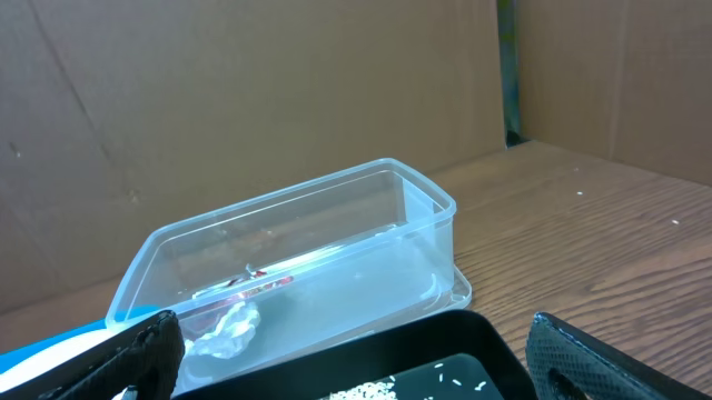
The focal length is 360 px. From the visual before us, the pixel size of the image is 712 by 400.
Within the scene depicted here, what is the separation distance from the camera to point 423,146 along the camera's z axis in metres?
0.668

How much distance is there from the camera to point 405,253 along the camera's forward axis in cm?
32.8

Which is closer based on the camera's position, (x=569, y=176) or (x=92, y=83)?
(x=92, y=83)

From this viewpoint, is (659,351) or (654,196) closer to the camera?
(659,351)

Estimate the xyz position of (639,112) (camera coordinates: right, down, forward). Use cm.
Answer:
(39.8, -11.9, 49.7)

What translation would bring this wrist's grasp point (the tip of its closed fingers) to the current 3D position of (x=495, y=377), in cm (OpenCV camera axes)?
(10.7, 10.0, 17.4)

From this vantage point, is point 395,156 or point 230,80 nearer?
point 230,80

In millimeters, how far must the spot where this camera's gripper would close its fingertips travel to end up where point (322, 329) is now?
255

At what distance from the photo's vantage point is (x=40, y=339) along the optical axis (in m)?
0.472

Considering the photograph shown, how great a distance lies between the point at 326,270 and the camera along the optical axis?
305 mm

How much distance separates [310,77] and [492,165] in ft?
1.175

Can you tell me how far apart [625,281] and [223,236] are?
0.441m

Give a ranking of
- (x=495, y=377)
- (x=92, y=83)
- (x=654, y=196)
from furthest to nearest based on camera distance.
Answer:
(x=92, y=83) → (x=654, y=196) → (x=495, y=377)

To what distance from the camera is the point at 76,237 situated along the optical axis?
1.794 feet

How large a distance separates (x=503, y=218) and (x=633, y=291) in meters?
0.179

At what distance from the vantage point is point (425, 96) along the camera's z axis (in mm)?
636

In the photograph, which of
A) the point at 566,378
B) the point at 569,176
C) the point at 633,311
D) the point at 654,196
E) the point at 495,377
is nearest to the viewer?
the point at 566,378

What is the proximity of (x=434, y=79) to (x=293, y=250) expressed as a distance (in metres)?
0.383

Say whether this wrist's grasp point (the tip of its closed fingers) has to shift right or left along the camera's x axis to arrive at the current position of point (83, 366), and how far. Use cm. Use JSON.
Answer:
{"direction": "left", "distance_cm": 4.8}

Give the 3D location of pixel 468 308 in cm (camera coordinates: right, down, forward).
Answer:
(11.4, 10.8, 35.2)

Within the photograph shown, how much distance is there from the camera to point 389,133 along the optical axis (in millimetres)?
640

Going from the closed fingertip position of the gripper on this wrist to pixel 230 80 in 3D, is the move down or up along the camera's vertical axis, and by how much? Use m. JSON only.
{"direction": "up", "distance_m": 0.211}

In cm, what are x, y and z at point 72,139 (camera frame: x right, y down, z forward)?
(-39.3, -8.3, 50.2)

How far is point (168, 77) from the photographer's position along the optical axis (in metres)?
0.511

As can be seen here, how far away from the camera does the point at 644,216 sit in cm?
42.1

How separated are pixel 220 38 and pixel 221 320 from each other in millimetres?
404

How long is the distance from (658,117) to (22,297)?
0.958m
